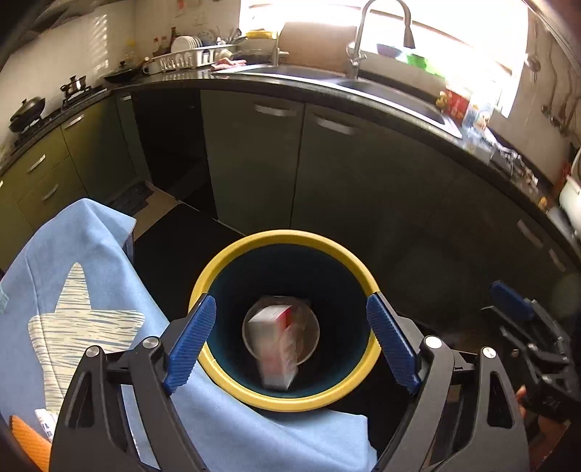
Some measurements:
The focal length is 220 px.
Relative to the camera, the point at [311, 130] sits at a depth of 53.0 centimetres.
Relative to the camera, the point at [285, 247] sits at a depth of 32.0 centimetres.
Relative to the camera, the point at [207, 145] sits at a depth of 76.6 centimetres.
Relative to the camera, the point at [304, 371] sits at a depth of 30.3 centimetres.
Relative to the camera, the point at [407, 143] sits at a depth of 42.2 centimetres.
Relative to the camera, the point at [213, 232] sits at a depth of 112.0 centimetres.
